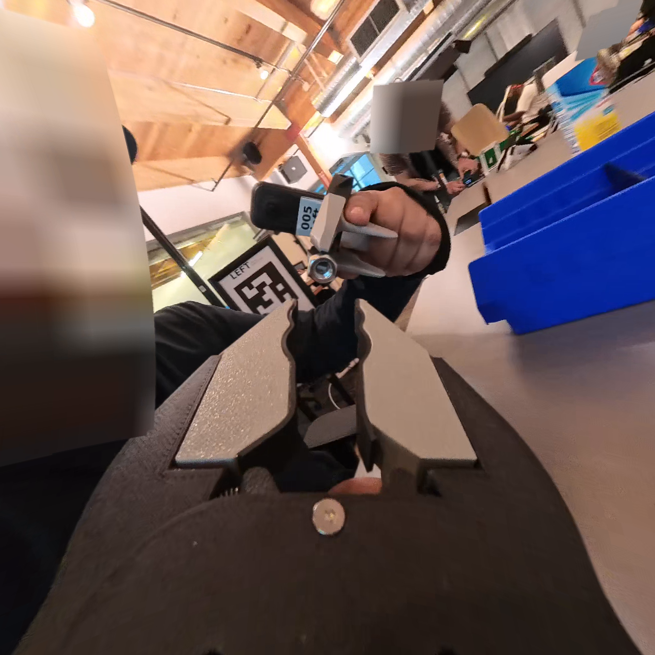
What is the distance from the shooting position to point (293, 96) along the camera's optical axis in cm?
434.8

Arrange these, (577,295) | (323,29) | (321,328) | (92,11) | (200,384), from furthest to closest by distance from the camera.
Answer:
(323,29)
(92,11)
(321,328)
(577,295)
(200,384)

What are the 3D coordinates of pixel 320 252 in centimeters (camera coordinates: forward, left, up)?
(16.5, 0.4, 4.5)

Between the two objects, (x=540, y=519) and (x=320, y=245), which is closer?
(x=540, y=519)

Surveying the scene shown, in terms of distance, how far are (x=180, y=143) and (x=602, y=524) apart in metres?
5.018

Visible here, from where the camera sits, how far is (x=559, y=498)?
5.6 centimetres

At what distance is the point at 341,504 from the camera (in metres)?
0.052

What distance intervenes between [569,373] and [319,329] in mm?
300

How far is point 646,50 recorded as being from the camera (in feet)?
10.286

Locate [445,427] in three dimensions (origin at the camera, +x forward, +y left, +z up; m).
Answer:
(0.070, -0.030, -0.026)

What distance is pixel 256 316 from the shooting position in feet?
1.630

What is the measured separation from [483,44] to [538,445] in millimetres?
7394

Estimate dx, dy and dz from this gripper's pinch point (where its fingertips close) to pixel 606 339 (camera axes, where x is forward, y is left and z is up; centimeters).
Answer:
(7.4, -23.0, -2.5)

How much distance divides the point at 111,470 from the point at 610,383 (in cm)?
28.4

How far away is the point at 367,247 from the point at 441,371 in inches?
7.05

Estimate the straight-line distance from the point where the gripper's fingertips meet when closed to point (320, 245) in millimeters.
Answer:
35

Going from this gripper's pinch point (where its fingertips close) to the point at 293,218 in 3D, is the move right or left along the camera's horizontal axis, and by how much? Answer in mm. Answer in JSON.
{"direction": "left", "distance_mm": 35}

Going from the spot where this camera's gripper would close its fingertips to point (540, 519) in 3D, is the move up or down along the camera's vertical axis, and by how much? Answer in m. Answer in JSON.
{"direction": "down", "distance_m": 0.052}

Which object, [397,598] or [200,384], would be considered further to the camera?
[200,384]

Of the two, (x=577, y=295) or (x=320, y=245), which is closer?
(x=320, y=245)

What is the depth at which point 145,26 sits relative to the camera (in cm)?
239.4

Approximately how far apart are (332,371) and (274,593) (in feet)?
1.418

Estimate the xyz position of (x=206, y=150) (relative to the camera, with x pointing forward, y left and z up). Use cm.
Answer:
(428.1, 187.9, 275.5)

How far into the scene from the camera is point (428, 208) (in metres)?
0.255

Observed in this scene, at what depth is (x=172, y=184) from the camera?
3.979m

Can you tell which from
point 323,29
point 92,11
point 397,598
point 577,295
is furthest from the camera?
point 323,29

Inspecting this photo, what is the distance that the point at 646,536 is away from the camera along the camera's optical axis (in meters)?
0.129
